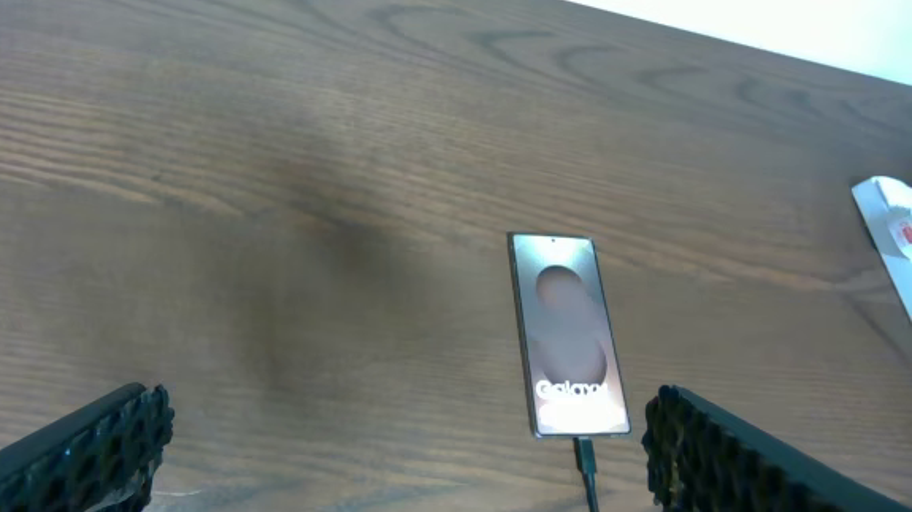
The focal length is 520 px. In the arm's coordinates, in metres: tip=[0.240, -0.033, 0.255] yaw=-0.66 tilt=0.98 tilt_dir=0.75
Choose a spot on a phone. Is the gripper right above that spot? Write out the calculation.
Phone: at (568, 344)
Where the gripper would land: (301, 484)
Offset right in the image ≈ 0.193 m
Offset up in the image ≈ 0.103 m
Image right, in the arm's axes = (cos(yaw), sin(yaw)) = (cos(-0.66), sin(-0.66)) = (0.790, -0.613)
Image up, in the arm's axes = (-sin(yaw), cos(yaw)) = (0.613, 0.790)
Move = offset right × image right + offset up × image up = 0.193 × (0.790, -0.613) + 0.103 × (0.613, 0.790) = (0.216, -0.037) m
Goal = tip + move = (0.240, -0.033) + (0.216, -0.037) = (0.456, -0.070) m
Length of the move = √(0.216² + (-0.037)²) = 0.219 m
Lined up (within 0.02 m)? 0.219 ≥ 0.02, so no
